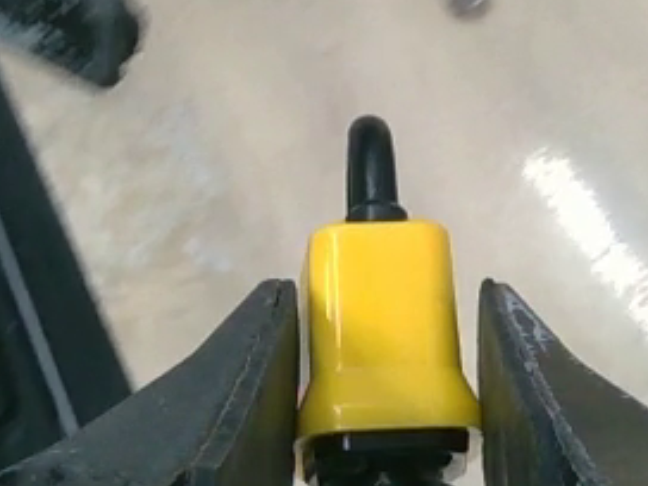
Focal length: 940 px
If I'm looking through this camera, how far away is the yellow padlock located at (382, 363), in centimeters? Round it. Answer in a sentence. The yellow padlock located at (382, 363) appears at a camera distance of 12cm.
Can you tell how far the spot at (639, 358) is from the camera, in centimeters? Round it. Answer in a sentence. The spot at (639, 358) appears at a camera distance of 35cm.
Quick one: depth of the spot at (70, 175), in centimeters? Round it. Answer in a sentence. The spot at (70, 175) has a depth from the camera of 49cm.
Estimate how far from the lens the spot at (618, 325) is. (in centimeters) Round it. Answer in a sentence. Measured from the camera, the spot at (618, 325) is 36cm away.
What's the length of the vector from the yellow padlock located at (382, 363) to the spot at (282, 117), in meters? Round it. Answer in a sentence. As the crow flies, the yellow padlock located at (382, 363) to the spot at (282, 117) is 0.34m.
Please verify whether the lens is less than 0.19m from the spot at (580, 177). no
